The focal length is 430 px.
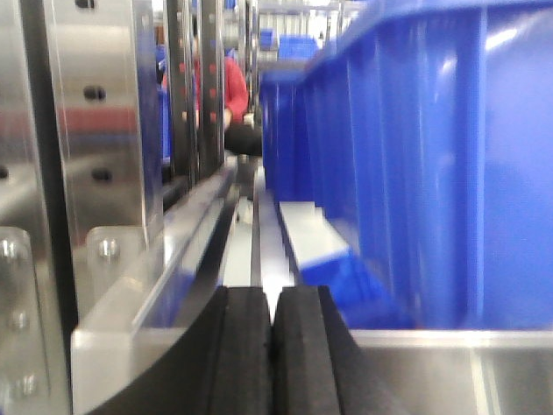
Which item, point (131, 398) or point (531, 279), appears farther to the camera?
point (531, 279)

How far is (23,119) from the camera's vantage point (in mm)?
254

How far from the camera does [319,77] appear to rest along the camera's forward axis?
0.37 metres

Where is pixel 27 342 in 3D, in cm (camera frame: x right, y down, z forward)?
(-16.9, 9.2, 29.7)

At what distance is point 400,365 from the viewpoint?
0.22 meters

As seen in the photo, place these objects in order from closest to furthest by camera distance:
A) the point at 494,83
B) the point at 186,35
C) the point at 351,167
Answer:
the point at 494,83 < the point at 351,167 < the point at 186,35

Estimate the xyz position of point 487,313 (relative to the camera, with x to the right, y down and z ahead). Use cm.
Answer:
(10.6, 5.3, 22.7)

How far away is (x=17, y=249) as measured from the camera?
0.907 ft

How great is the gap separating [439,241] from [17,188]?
24.4 centimetres

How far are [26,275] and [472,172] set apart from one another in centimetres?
27.3

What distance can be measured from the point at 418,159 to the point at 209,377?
0.17 m

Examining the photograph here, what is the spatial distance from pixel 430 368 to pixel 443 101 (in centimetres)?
12.9

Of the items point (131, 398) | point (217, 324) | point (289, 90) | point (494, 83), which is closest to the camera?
point (131, 398)

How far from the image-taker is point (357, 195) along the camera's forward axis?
31.7 cm

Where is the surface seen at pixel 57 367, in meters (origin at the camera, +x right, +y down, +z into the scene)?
(-0.151, 0.110, 0.305)

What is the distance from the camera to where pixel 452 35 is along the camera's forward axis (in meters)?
0.19

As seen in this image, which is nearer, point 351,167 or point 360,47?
point 360,47

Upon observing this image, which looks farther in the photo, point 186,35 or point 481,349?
point 186,35

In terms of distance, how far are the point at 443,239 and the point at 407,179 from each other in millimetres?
34

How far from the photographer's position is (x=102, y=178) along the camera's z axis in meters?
0.27

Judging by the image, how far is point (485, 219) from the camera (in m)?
0.21

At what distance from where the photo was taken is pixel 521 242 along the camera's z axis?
0.721 feet

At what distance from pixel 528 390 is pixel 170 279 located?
7.78 inches
